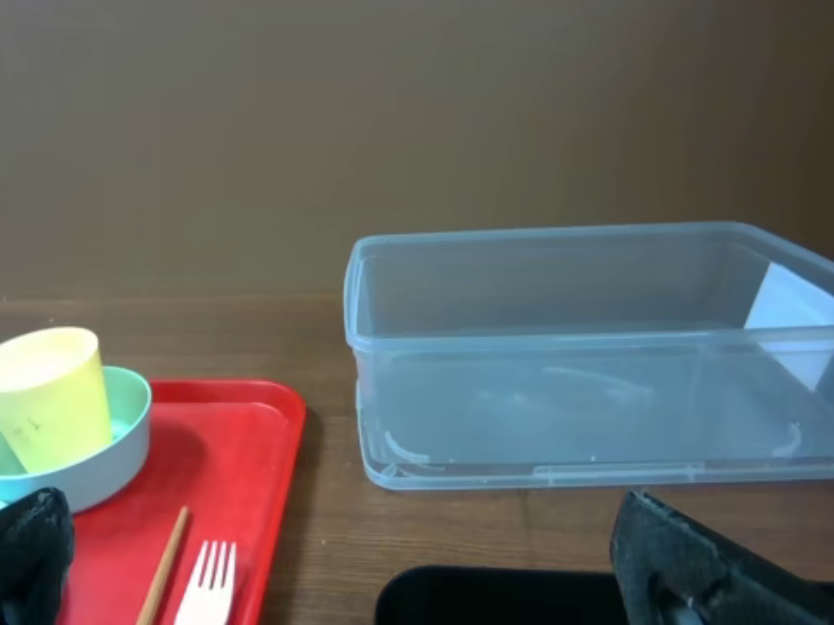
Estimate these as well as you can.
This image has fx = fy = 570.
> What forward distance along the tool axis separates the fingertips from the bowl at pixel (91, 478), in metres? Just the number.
0.19
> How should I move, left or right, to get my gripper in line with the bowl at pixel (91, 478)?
left
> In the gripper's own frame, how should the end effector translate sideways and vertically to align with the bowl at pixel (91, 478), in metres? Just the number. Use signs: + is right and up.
[-0.15, -0.16]
